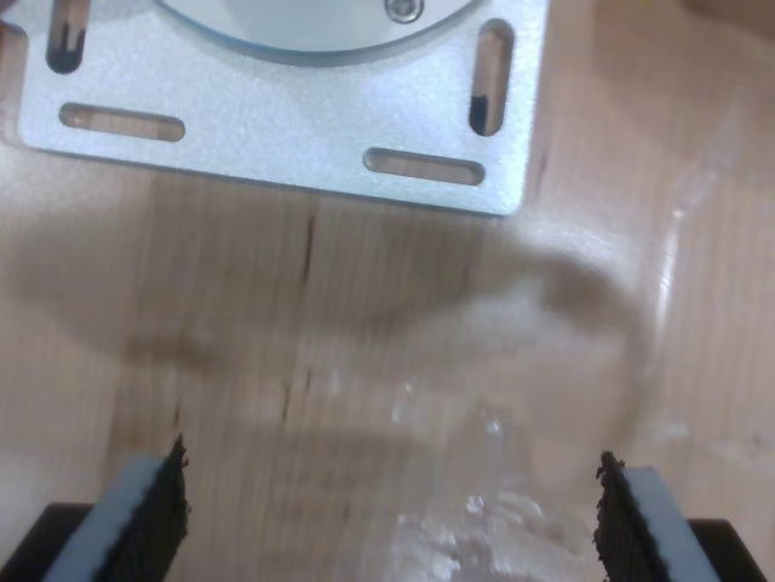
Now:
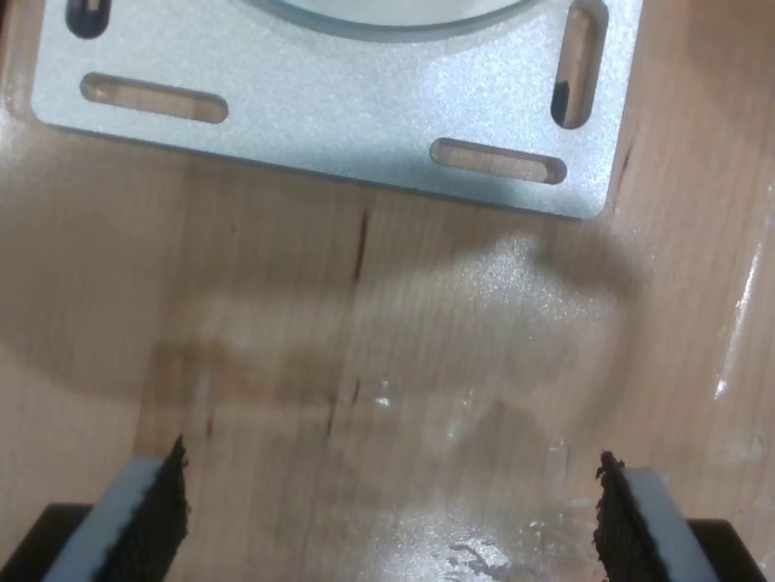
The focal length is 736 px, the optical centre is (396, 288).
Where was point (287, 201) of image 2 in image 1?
[241, 209]
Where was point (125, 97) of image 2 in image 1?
[99, 123]
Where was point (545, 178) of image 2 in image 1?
[468, 180]
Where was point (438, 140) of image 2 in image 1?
[370, 149]
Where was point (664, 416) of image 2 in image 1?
[593, 396]
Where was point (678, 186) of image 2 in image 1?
[593, 184]
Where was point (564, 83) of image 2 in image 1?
[484, 96]
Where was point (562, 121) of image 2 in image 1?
[482, 130]
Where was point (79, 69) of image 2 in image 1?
[58, 100]
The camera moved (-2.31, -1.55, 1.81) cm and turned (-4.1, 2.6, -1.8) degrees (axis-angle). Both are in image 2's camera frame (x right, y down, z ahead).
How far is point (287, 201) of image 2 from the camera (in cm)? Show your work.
Match in image 1: (241, 209)
Lens distortion: small
Without the rotation = (241, 209) rotated by (4.1, -2.6, 1.8) degrees = (207, 149)
Parallax in x = 207 - 287 = -80 px
Pixels from centre = 207 - 396 = -189 px
Depth = (focal length × move right - pixels from centre × move ahead) / parallax = (736 × (-2.31) - (-189) × 1.81) / (-80) = (-1700.16 - (-342.09)) / (-80) = -1358.07 / (-80) = 17.0 cm
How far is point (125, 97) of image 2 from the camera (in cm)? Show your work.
Match in image 1: (99, 123)
Lens distortion: small
Without the rotation = (99, 123) rotated by (4.1, -2.6, 1.8) degrees = (60, 53)
Parallax in x = 60 - 125 = -65 px
Pixels from centre = 60 - 396 = -336 px
Depth = (focal length × move right - pixels from centre × move ahead) / parallax = (736 × (-2.31) - (-336) × 1.81) / (-65) = (-1700.16 - (-608.16)) / (-65) = -1092 / (-65) = 16.8 cm
